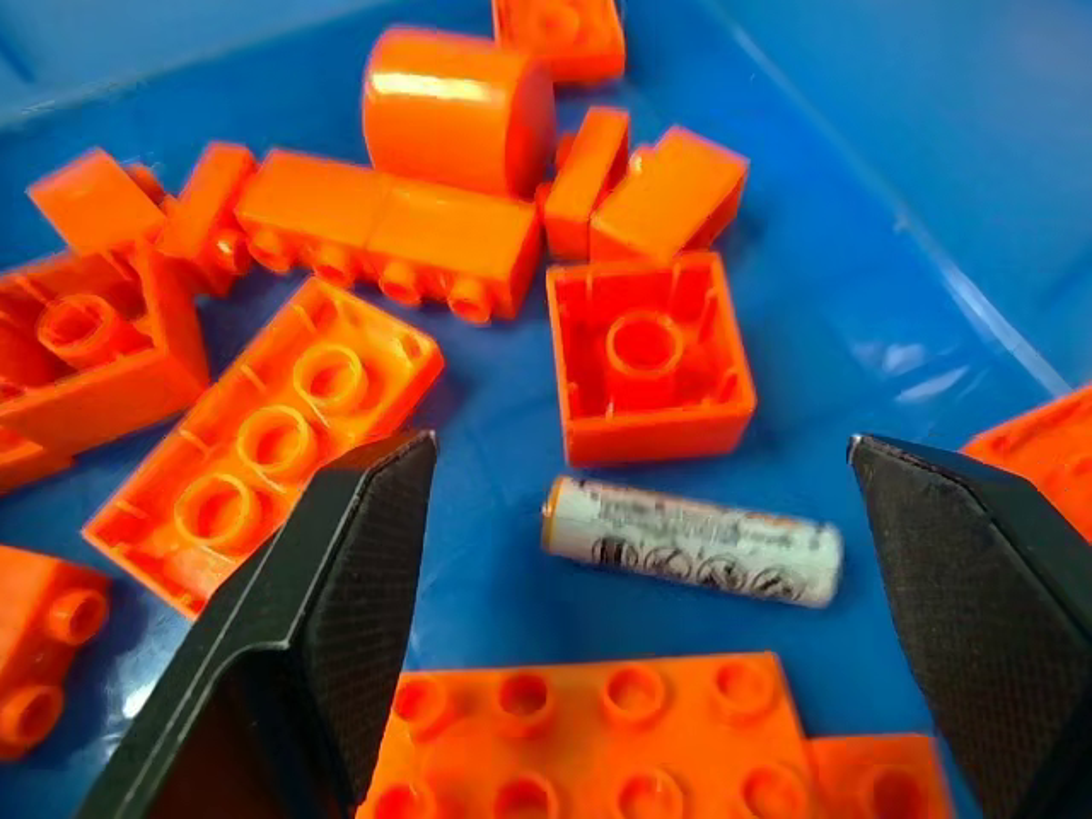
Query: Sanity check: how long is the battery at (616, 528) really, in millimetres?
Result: It measures roughly 47 millimetres.
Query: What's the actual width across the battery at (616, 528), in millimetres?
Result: Just about 13 millimetres.
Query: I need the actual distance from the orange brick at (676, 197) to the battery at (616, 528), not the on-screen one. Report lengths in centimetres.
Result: ~6.7 centimetres
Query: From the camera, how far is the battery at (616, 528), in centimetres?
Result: Around 10.7 centimetres.
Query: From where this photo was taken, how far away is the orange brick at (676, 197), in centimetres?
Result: About 13.1 centimetres from the camera.
